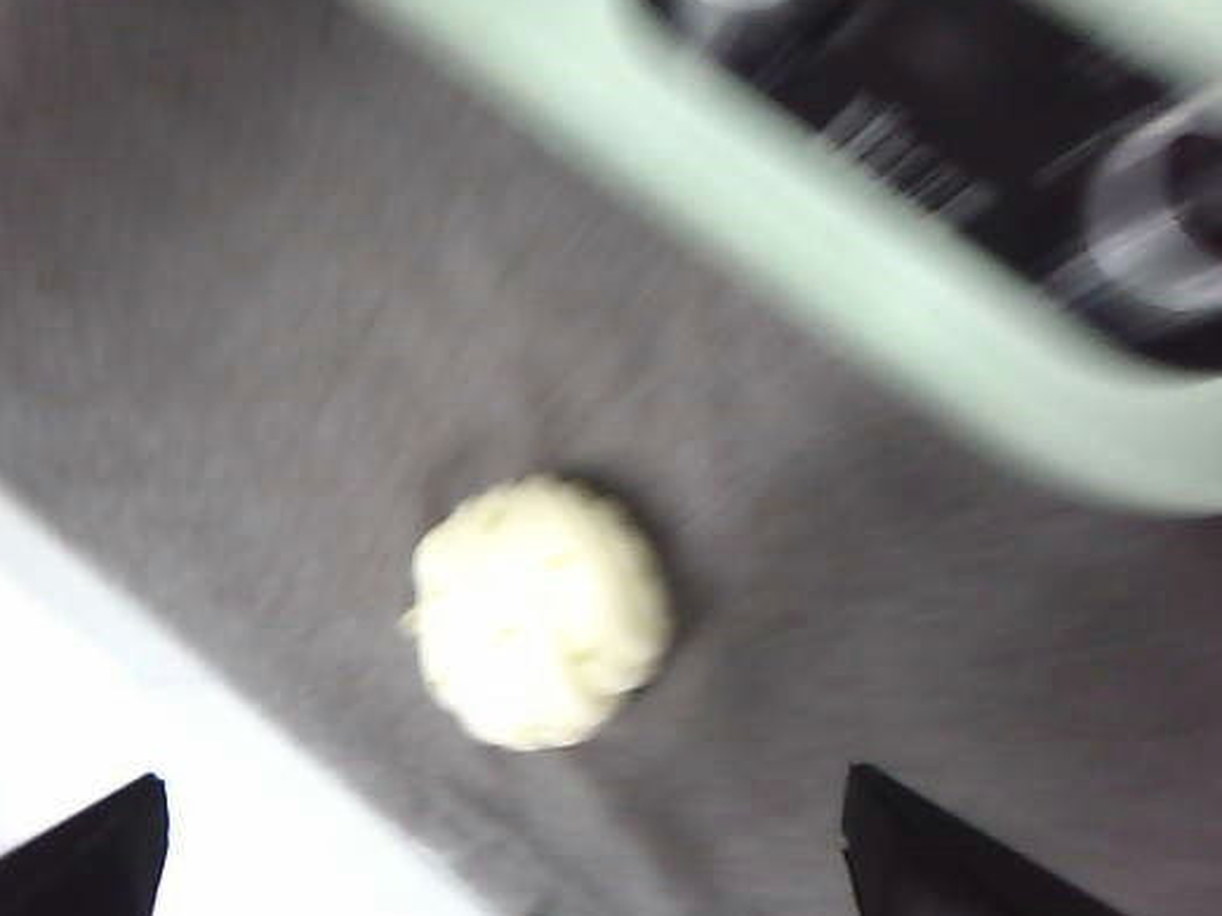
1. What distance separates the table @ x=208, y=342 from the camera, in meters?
0.256 meters
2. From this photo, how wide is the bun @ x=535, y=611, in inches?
2.2 inches
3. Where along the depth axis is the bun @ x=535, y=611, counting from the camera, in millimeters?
209 millimeters
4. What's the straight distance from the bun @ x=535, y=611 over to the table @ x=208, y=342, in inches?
4.3 inches
